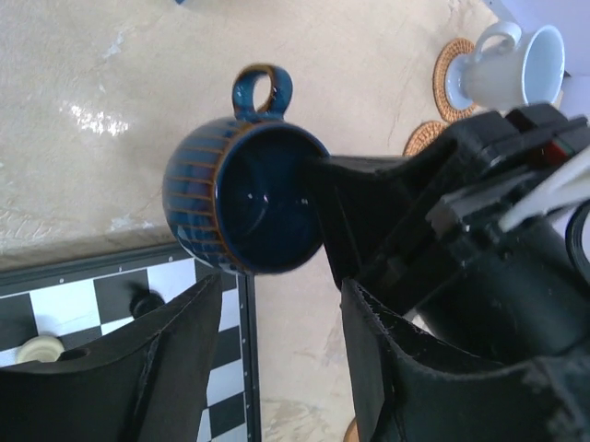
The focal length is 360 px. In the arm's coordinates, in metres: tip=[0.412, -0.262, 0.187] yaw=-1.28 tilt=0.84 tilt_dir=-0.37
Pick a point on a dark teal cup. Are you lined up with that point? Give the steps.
Dark teal cup: at (238, 207)
Where the gripper would land if lowered straight down: (251, 265)
Error right in the picture ≈ 0.010 m, after correcting for the viewing angle (in raw pixels, the point is left of the landing spot)
Error up in the picture ≈ 0.022 m
Picture right, in the arm's axes = (cos(yaw), sin(yaw)) = (cos(-1.28), sin(-1.28)) = (0.287, -0.958)
Picture up, in the arm's axes = (-sin(yaw), cos(yaw)) = (0.958, 0.287)
Move = error right · picture right + error up · picture up = 0.010 · (0.287, -0.958) + 0.022 · (0.958, 0.287) = (0.024, -0.003) m
Goal = tip + move = (0.412, -0.262) + (0.024, -0.003) = (0.436, -0.265) m
Distance to move = √(0.024² + (-0.003)²) = 0.024 m
Lined up (within 0.02 m)? 0.024 ≥ 0.02, so no
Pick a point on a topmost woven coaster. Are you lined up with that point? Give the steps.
Topmost woven coaster: at (457, 46)
Where the gripper would land if lowered straight down: (251, 265)
Error right in the picture ≈ 0.350 m
Error up in the picture ≈ 0.178 m
Picture right, in the arm's axes = (cos(yaw), sin(yaw)) = (cos(-1.28), sin(-1.28)) = (0.287, -0.958)
Picture up, in the arm's axes = (-sin(yaw), cos(yaw)) = (0.958, 0.287)
Move = error right · picture right + error up · picture up = 0.350 · (0.287, -0.958) + 0.178 · (0.958, 0.287) = (0.271, -0.284) m
Goal = tip + move = (0.412, -0.262) + (0.271, -0.284) = (0.683, -0.546) m
Distance to move = √(0.271² + (-0.284)²) = 0.393 m
Lined up (within 0.02 m)? 0.393 ≥ 0.02, so no
